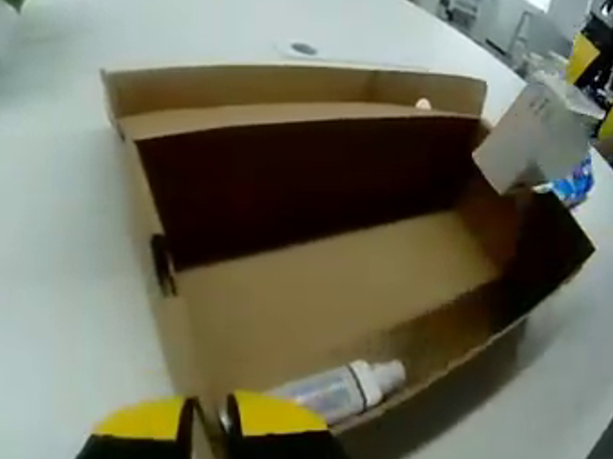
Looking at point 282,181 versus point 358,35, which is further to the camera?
point 358,35

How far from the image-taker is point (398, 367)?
0.203m

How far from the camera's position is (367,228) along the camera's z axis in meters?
0.299

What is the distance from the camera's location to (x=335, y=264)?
0.876ft

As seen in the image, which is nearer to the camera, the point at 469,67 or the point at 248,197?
the point at 248,197

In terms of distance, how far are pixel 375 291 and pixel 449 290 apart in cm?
6.8

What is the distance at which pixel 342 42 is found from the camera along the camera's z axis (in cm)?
58.8

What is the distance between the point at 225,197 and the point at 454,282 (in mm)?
190

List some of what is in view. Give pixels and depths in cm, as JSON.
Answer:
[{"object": "brown shoe box", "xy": [342, 284], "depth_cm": 25.7}, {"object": "white tube", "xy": [337, 389], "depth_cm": 17.9}]

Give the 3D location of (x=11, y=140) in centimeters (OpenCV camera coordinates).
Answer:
(-25.9, -8.3, 26.1)

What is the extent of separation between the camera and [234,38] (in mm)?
495

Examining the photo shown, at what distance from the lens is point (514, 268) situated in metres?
0.304

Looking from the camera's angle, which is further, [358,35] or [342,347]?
[358,35]

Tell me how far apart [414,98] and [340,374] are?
30.0 cm

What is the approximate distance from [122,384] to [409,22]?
98.4 cm

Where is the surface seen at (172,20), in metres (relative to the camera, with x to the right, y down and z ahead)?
(-0.193, -0.331, 0.509)

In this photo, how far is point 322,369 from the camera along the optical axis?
0.698ft

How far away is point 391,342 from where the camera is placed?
0.780ft
